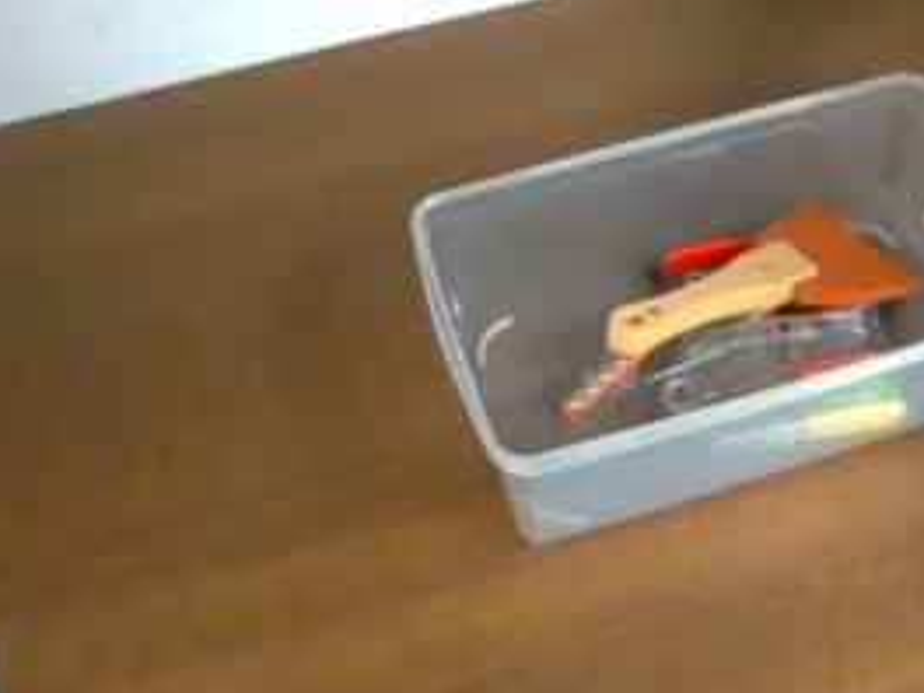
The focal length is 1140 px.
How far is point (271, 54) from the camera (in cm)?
87.0
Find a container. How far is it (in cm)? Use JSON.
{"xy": [547, 236], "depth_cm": 66.3}
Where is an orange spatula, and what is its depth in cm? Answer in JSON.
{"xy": [810, 267], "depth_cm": 64.8}
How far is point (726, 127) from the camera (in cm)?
64.6
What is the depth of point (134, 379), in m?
0.679
